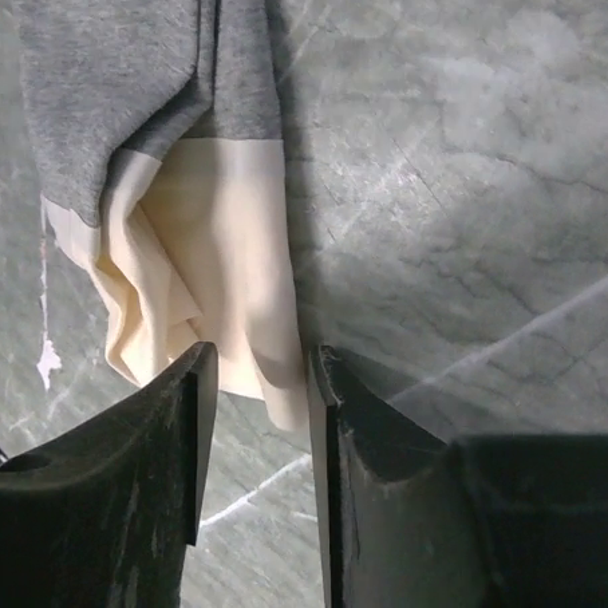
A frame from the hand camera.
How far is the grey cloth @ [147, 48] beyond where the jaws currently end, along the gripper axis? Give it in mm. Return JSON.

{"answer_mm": 49}

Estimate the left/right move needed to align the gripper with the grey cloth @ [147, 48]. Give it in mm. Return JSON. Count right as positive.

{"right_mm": -27}

